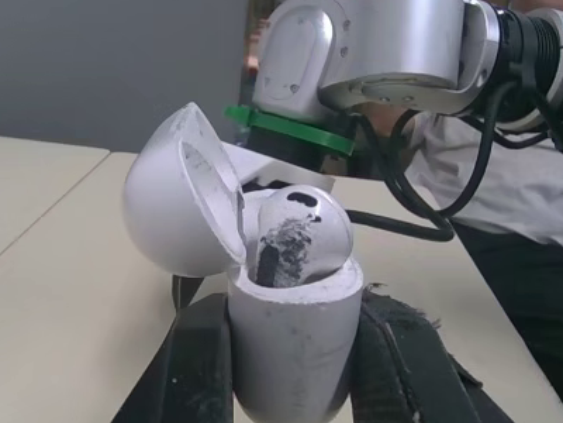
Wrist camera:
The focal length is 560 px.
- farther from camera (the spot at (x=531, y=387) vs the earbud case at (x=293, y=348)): the spot at (x=531, y=387)
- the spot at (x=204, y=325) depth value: 0.079 metres
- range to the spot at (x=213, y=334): 0.077 metres
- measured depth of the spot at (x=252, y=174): 0.305 metres
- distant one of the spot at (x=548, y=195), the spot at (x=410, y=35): the spot at (x=548, y=195)
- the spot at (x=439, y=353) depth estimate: 0.073 metres
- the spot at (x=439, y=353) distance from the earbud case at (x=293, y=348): 0.020 metres
